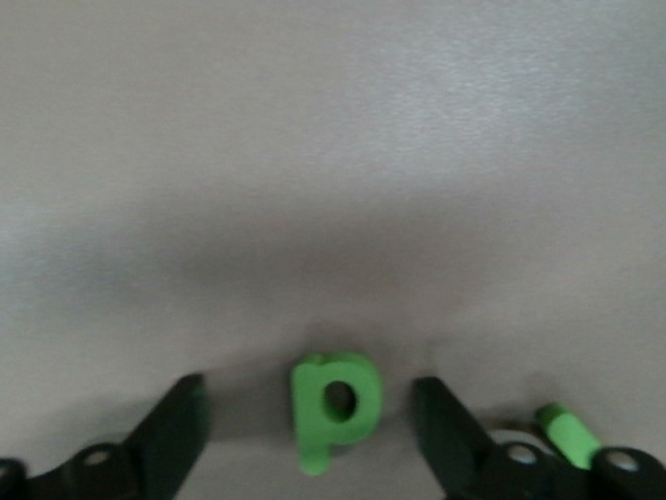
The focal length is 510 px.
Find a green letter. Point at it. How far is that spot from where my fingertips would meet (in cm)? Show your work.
Where the fingertips would meet: pixel (314, 389), depth ≈ 16.4 cm
Green letter: pixel (325, 424), depth ≈ 13.9 cm
Forward = object depth - fingertip depth = 13.9 - 16.4 = -2.5 cm
Right of the fingertips ≈ 0.5 cm
Down from the fingertips ≈ 0.1 cm
Total distance = √(forward² + right² + down²) = √((-2.5)² + 0.5² + 0.1²) = 2.6 cm
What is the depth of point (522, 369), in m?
0.144
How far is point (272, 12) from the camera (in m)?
0.140
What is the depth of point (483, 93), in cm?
13.9
